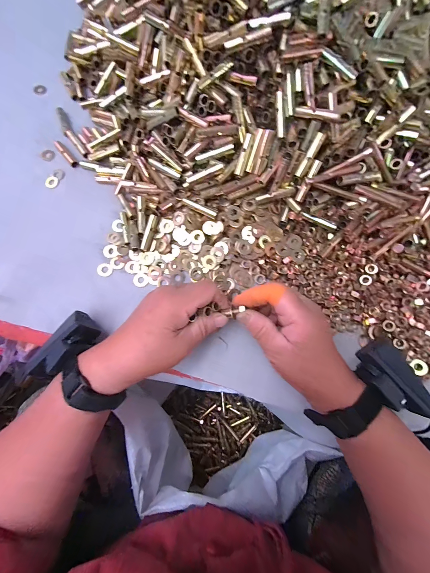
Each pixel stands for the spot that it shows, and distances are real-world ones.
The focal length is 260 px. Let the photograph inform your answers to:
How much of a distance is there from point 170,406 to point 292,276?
0.458 metres

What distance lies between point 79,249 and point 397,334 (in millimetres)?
373

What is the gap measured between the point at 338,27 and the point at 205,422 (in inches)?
25.18

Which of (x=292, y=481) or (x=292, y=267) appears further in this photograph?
(x=292, y=481)

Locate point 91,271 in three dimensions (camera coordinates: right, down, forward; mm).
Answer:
(-146, -18, 304)

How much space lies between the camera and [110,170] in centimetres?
32.7

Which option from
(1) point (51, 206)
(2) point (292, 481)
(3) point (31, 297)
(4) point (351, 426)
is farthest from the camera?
(2) point (292, 481)

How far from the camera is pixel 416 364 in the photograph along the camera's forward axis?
0.284 m

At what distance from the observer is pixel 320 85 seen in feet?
0.831

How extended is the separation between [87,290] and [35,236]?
8.3cm

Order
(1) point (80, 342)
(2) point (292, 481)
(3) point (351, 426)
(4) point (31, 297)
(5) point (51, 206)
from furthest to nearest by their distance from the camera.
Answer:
(2) point (292, 481) → (5) point (51, 206) → (4) point (31, 297) → (1) point (80, 342) → (3) point (351, 426)

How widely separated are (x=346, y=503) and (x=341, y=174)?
1.341 feet

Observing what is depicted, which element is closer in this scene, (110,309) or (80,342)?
(80,342)

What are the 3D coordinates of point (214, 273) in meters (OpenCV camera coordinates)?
(0.000, -0.015, 0.309)

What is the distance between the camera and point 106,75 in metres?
0.331

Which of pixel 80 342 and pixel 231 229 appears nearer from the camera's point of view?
pixel 80 342

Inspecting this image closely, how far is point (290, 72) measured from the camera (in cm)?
25.2

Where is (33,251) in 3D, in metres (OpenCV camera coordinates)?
(-0.203, -0.040, 0.289)

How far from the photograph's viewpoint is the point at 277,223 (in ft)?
1.005

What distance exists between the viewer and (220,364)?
0.958 feet

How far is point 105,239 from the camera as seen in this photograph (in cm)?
31.6

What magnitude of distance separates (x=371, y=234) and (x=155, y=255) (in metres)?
0.254

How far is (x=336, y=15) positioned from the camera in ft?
0.776
